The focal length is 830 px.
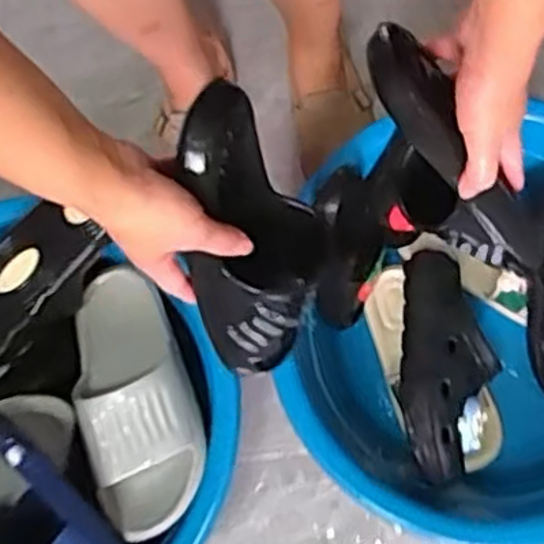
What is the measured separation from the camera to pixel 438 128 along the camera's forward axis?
1.712 feet

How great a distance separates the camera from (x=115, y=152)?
1.605ft

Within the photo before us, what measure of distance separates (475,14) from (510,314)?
1.833 feet

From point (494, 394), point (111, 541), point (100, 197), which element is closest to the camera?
point (100, 197)

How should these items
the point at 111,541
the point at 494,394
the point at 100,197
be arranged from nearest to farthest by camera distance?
1. the point at 100,197
2. the point at 111,541
3. the point at 494,394

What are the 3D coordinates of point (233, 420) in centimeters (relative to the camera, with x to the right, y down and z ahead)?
(-3.5, 14.5, 85.3)

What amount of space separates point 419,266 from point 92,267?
35.7cm

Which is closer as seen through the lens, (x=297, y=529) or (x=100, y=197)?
(x=100, y=197)

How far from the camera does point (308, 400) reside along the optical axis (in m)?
0.849

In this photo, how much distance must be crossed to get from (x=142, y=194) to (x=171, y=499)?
43.8 cm

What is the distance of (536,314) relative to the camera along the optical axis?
3.016ft

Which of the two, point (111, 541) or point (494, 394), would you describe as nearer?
point (111, 541)

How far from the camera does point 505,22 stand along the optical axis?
45.2 centimetres

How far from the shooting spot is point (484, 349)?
0.863 metres

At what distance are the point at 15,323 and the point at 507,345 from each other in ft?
1.809

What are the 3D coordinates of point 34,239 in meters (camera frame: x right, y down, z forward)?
(-0.242, -0.036, 0.889)

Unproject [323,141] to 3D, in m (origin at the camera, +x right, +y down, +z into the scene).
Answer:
(0.066, -0.165, 1.033)

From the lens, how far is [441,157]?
20.83 inches

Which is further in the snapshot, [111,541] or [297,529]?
[297,529]

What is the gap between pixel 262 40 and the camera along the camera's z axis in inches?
46.45

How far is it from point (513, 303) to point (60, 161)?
647 mm

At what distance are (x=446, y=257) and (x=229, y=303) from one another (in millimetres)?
403

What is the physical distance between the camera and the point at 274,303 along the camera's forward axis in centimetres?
61.5
